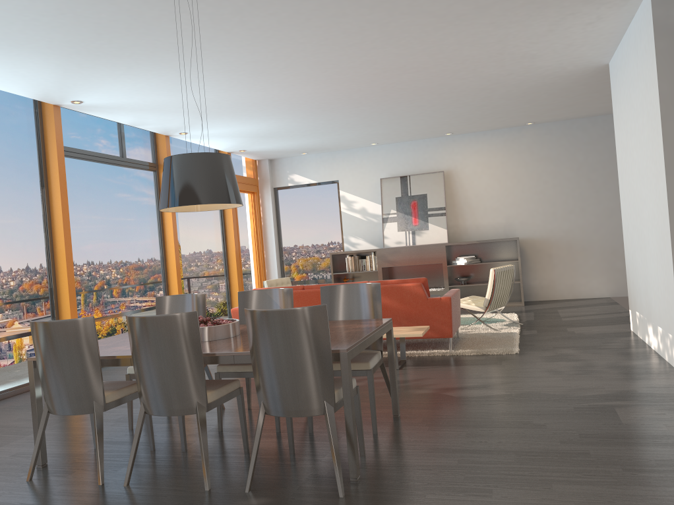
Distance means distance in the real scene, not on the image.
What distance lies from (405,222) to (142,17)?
23.2ft

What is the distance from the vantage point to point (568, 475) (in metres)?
2.99

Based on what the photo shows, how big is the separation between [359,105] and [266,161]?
14.0ft

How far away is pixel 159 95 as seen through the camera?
6.64 metres

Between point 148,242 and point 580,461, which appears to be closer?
point 580,461

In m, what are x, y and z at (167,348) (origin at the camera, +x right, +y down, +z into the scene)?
(-0.93, 0.53, 3.23)

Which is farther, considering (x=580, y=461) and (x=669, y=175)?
(x=669, y=175)

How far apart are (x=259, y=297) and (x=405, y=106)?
4.51m

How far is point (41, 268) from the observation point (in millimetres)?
6565

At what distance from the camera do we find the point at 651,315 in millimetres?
5719

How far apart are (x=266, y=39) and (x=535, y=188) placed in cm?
676

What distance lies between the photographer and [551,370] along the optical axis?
5.22 m

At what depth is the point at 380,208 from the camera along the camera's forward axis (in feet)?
37.1

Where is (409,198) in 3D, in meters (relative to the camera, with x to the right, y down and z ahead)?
(1.36, -1.00, 10.91)

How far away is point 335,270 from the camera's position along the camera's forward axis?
11.0 m

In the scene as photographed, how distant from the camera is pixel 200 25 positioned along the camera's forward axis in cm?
474

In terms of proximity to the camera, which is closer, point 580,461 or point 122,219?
point 580,461

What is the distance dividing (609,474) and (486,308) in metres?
4.52

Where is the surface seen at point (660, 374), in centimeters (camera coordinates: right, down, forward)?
(264, 100, 478)

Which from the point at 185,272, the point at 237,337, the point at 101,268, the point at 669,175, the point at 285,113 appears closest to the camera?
the point at 237,337

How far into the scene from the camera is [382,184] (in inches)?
437

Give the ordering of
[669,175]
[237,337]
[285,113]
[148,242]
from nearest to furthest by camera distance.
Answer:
[237,337], [669,175], [285,113], [148,242]

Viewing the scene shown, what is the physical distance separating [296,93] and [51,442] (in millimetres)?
4596
